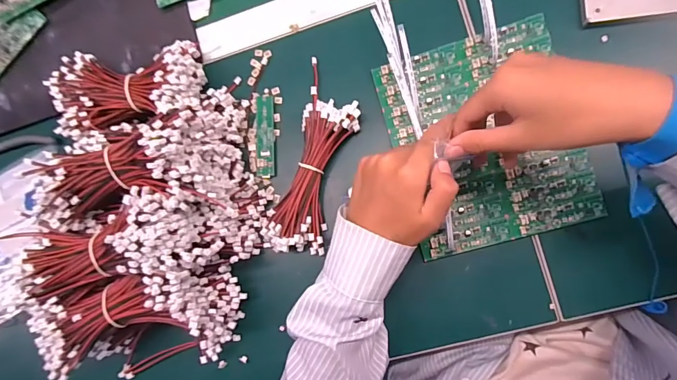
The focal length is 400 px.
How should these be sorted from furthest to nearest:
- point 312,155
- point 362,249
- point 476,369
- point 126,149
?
point 476,369 → point 312,155 → point 126,149 → point 362,249

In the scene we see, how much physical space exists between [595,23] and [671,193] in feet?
0.590

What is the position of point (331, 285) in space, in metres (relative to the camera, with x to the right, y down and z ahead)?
(-0.005, 0.080, 0.328)

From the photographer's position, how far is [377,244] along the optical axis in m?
0.308

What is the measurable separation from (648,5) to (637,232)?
8.10 inches

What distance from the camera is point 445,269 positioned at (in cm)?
38.0

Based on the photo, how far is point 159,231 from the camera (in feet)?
1.075

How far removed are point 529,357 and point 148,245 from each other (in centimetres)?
43.0

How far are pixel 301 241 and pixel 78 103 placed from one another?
27.0 centimetres

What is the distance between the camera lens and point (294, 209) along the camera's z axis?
1.267ft

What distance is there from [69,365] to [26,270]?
92mm

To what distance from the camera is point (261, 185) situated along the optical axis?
0.423 meters

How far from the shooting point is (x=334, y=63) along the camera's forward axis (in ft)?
1.373

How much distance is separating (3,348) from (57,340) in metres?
0.153

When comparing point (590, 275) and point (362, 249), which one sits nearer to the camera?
point (362, 249)

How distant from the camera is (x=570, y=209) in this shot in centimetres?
35.9

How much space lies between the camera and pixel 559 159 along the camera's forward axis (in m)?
0.365

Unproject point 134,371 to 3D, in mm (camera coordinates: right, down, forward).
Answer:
(-215, 193, 417)

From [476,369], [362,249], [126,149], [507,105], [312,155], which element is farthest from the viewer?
[476,369]

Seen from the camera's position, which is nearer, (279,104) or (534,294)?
(534,294)

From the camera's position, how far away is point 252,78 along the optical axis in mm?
435

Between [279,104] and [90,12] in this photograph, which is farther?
[90,12]

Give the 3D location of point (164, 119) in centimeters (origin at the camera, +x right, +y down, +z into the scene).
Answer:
(-14.8, -6.0, 34.8)
